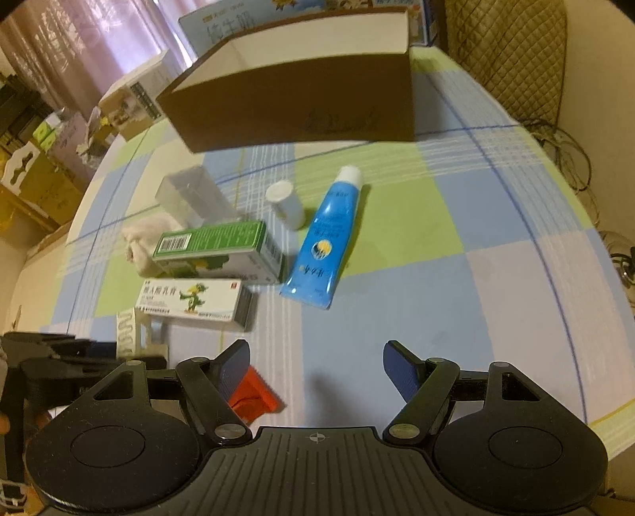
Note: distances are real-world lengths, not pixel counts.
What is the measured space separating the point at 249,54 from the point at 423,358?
605mm

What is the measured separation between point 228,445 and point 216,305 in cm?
20.4

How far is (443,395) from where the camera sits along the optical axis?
70 millimetres

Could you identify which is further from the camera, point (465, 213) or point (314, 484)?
point (465, 213)

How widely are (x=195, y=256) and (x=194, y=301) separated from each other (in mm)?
42

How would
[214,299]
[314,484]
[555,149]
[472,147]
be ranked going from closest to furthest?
[314,484], [214,299], [472,147], [555,149]

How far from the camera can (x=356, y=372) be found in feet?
0.71

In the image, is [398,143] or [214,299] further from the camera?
[398,143]

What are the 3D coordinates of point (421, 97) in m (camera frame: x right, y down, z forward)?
(0.155, -0.263, 0.365)

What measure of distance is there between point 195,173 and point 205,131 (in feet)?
0.57

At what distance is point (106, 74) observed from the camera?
3.498ft

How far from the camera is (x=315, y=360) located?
9.07 inches

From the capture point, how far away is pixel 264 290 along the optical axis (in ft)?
0.90

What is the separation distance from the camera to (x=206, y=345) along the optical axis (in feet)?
0.85

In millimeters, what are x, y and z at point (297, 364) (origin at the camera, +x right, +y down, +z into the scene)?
(-16, 73, 232)

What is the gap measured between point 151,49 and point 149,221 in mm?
1489

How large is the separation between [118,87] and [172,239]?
0.52 meters

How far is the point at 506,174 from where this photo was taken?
0.878ft

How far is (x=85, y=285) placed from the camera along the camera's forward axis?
0.36 metres

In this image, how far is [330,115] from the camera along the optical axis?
31.7cm

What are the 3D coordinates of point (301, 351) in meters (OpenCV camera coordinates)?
(-0.012, 0.063, 0.237)

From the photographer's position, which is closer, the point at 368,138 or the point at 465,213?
the point at 465,213

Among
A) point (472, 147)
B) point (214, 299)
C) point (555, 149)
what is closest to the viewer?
point (214, 299)
